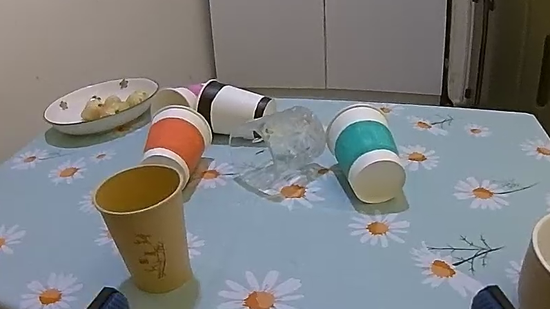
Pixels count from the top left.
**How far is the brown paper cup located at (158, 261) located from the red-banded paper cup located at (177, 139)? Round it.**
18 cm

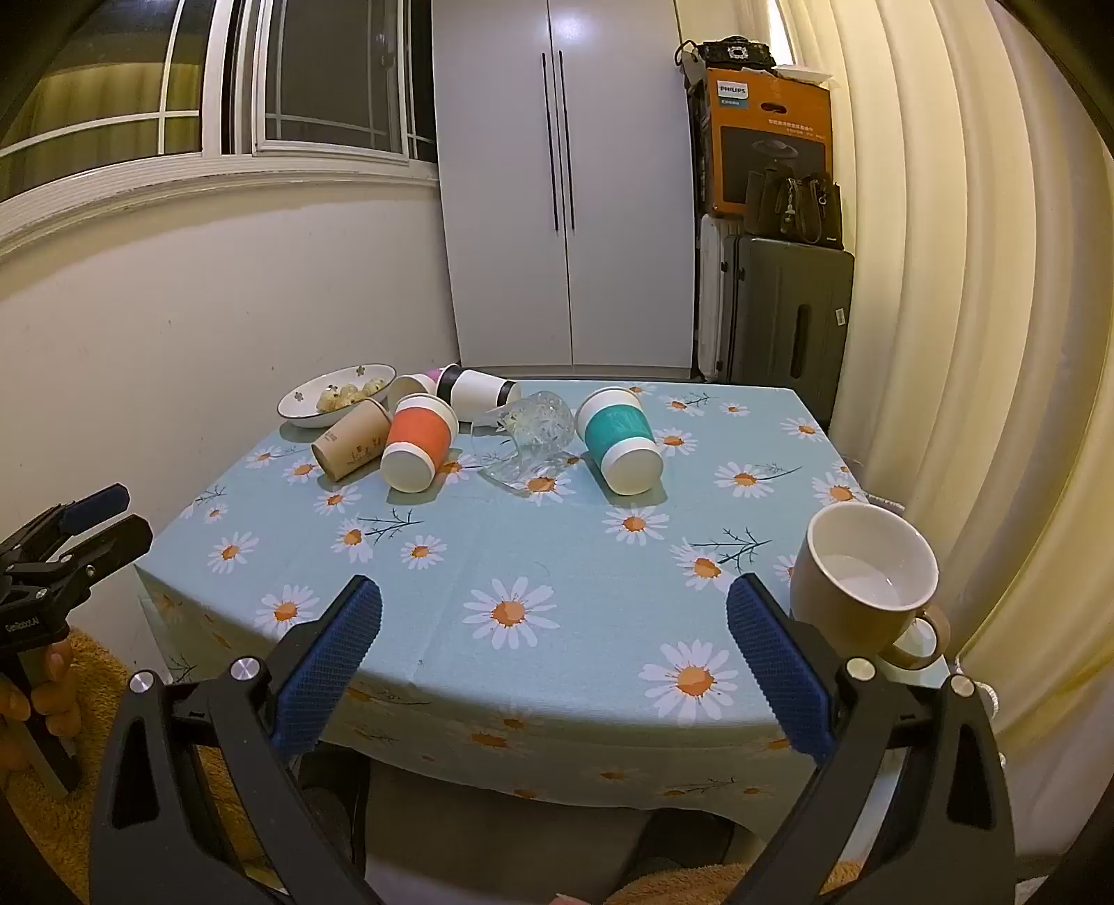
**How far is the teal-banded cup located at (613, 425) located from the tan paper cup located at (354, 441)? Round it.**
28 cm

